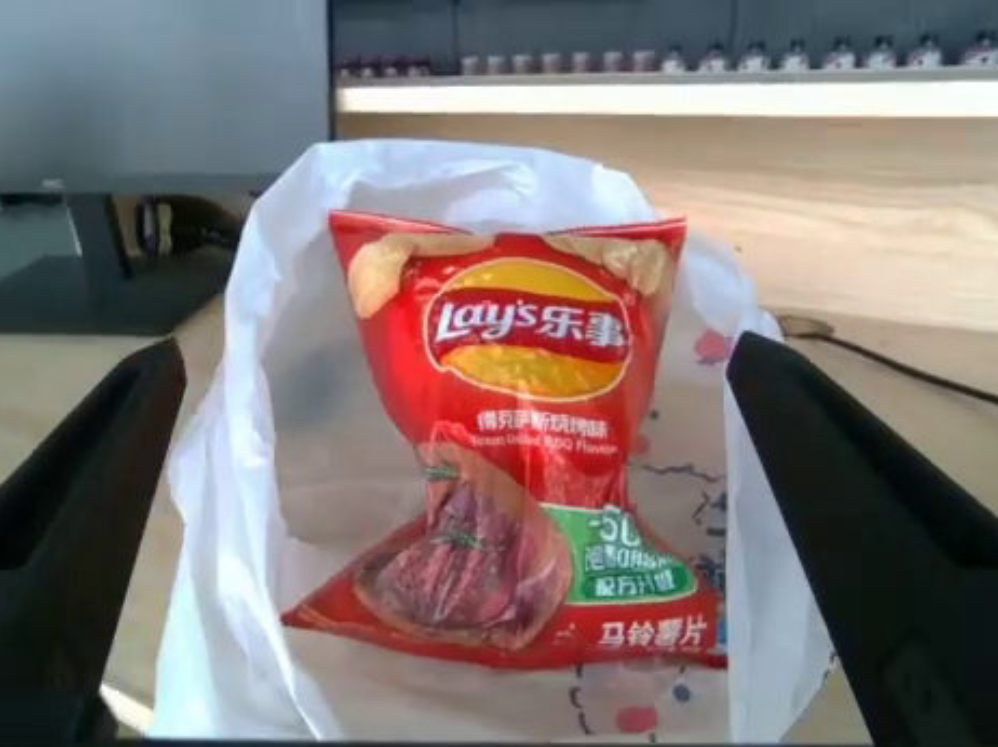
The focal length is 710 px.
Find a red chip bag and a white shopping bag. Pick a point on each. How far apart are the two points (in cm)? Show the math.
Red chip bag: at (526, 581), depth ~ 23.7 cm
White shopping bag: at (294, 473), depth ~ 35.2 cm
Gap across the image ~ 9.9 cm
Depth gap = 35.2 - 23.7 = 11.5 cm
Distance = sqrt(gap across the image**2 + depth gap**2) = sqrt(9.9**2 + 11.5**2) = 15.2 cm
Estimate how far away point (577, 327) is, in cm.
26.3
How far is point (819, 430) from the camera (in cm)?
9.7
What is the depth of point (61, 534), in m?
0.077
